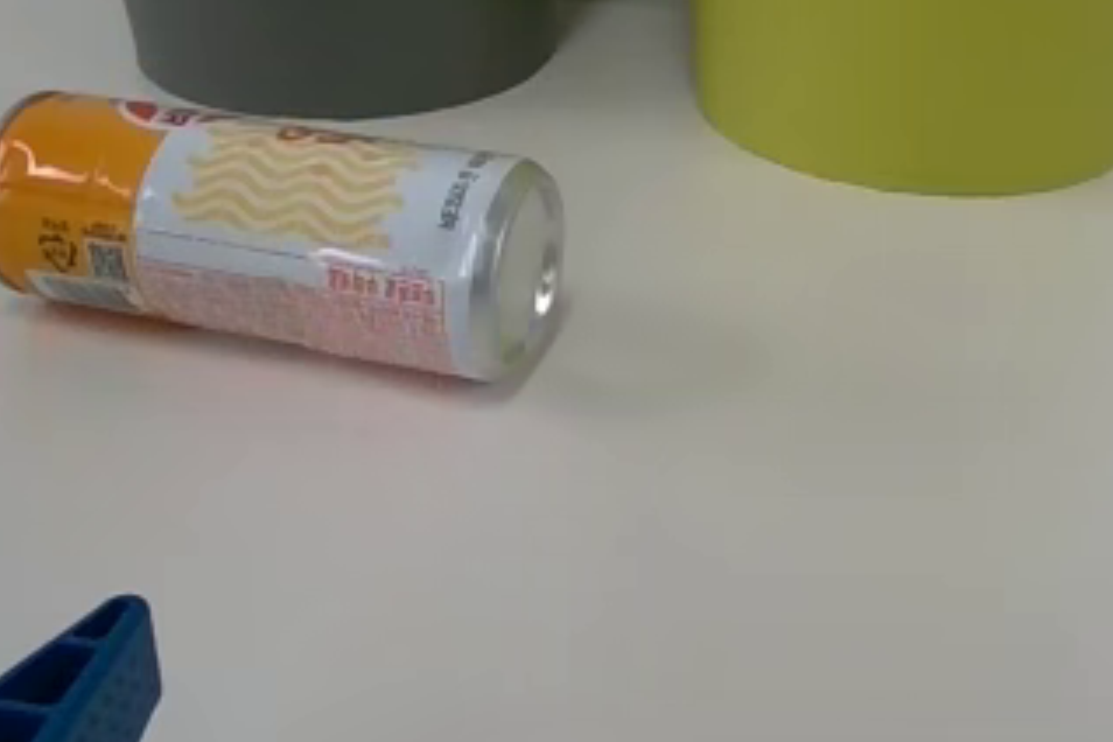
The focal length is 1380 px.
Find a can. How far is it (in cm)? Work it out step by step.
Position in the image: (327, 239)
Opposite edges: (250, 333), (287, 122)
Size in the image = sqrt((287 - 250)^2 + (333 - 122)^2) = 214 px
Real size ≈ 5.0 cm
Depth = focal length * real size / size in the image = 1380 * 5.0 / 214 = 32.2 cm
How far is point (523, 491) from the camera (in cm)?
29.1
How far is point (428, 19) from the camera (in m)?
0.469
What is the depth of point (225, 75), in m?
0.471
